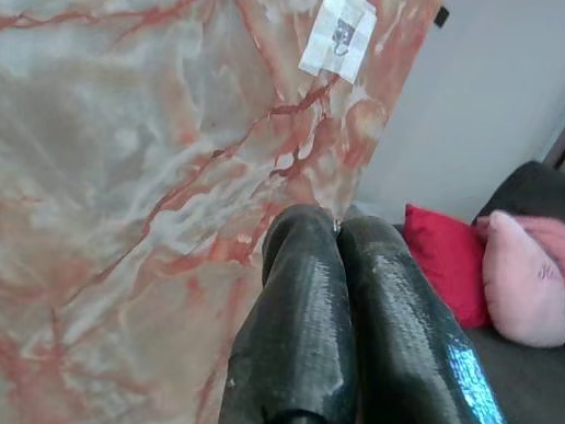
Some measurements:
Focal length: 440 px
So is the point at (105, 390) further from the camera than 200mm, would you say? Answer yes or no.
yes
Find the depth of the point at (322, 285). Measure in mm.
It's 63mm away.
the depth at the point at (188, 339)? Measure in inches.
Its depth is about 24.6in.
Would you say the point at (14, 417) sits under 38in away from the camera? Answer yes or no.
yes
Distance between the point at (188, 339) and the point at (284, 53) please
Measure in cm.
It comes to 40.1cm.
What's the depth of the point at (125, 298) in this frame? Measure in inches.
Looks like 20.0in.
